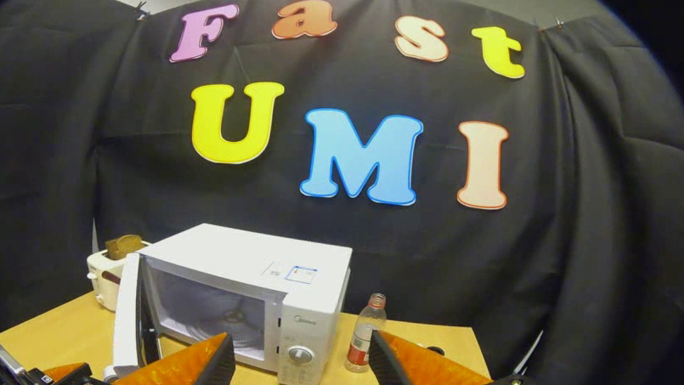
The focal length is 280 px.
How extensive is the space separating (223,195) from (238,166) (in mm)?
117

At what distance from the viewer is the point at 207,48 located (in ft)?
2.675

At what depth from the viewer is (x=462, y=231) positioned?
73.2 centimetres

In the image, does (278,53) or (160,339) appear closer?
(160,339)

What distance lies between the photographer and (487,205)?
0.727m

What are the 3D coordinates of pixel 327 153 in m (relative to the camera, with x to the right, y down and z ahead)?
(-0.040, -0.129, 0.784)

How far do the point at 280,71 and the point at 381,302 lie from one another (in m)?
0.807

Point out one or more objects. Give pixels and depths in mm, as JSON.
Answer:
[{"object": "plastic bottle", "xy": [364, 333], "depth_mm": 441}, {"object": "white microwave", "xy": [263, 278], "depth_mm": 409}]

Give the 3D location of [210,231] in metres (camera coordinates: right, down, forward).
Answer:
(-0.332, 0.108, 0.623)

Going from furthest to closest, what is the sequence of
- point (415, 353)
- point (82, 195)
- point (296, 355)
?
point (82, 195) → point (296, 355) → point (415, 353)

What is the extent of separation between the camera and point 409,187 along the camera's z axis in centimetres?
75.7

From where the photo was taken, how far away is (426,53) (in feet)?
2.507

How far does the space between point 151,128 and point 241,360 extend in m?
0.893

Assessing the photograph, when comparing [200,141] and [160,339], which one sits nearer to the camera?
[160,339]

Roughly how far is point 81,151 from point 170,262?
778 millimetres

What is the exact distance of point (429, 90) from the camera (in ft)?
2.494

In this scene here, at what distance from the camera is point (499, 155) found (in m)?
0.729

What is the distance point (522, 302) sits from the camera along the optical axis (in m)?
0.676
